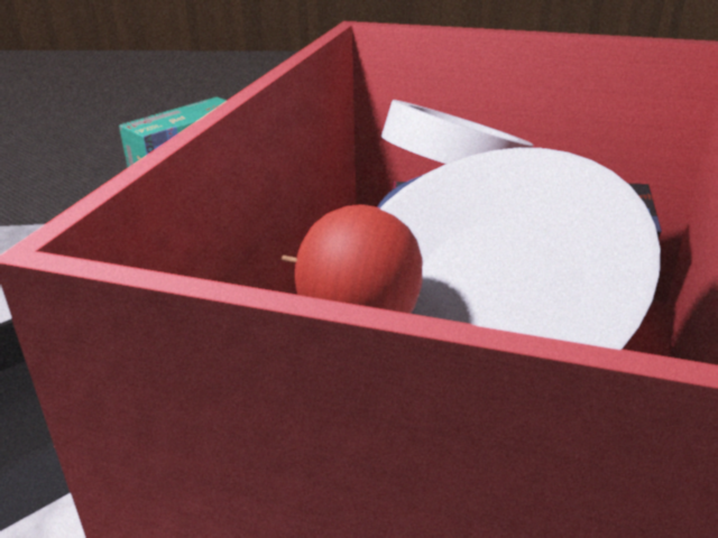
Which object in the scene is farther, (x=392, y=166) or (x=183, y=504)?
(x=392, y=166)

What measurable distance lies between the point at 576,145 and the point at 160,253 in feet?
1.17

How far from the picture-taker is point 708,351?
1.382 ft

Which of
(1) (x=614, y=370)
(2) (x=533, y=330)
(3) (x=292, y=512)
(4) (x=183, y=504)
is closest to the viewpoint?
(1) (x=614, y=370)

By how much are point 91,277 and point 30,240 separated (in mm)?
43

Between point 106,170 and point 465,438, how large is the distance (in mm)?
2433

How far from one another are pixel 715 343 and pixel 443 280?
0.535 ft

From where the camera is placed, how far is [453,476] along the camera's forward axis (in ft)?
0.81

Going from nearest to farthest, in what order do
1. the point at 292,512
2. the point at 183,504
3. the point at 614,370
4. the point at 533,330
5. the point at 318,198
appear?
the point at 614,370
the point at 292,512
the point at 183,504
the point at 533,330
the point at 318,198

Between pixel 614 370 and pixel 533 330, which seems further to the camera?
pixel 533 330

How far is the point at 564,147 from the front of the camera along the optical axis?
1.881 feet

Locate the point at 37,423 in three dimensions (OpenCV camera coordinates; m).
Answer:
(-0.226, 0.108, 0.503)

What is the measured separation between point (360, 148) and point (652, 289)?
1.188 ft

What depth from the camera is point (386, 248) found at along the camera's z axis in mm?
321

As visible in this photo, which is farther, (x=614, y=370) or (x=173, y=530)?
(x=173, y=530)

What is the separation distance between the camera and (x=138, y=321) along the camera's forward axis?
25.7cm

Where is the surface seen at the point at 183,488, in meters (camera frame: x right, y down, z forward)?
(-0.074, 0.092, 0.300)

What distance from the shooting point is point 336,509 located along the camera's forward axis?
27.6 cm

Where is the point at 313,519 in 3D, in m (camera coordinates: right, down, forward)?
(-0.018, 0.099, 0.283)

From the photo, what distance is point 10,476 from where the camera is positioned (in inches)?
16.47

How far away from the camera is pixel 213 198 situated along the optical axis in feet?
1.31

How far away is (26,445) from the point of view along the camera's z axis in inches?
19.07

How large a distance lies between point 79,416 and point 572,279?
23.5cm
